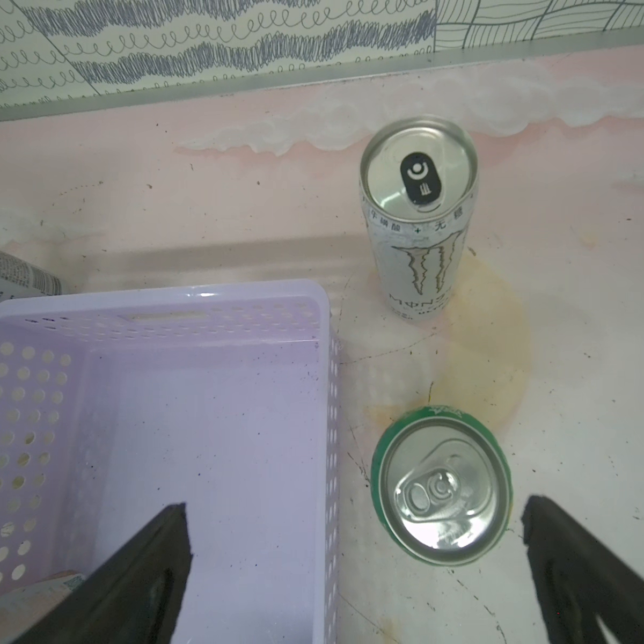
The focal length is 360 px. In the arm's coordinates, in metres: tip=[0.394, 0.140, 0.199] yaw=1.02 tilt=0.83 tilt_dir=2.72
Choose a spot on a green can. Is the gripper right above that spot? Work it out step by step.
Green can: pixel (443, 484)
Spot straight below the gripper: (378, 496)
Gap right in the picture ≈ 0.027 m
Gap up in the picture ≈ 0.005 m
Picture right, in the arm's axes = (cos(yaw), sin(yaw)) = (cos(1.02), sin(1.02)) = (0.523, 0.852)
Picture up, in the arm's axes = (-sin(yaw), cos(yaw)) = (-0.852, 0.523)
Move = gap right * picture right + gap up * picture up = 0.027 * (0.523, 0.852) + 0.005 * (-0.852, 0.523) = (0.010, 0.026) m
Goal = tip + move = (0.394, 0.140) + (0.010, 0.026) = (0.404, 0.166) m
Distance to move = sqrt(0.010^2 + 0.026^2) = 0.028 m
Lined up (within 0.02 m)? 0.028 >= 0.02, so no
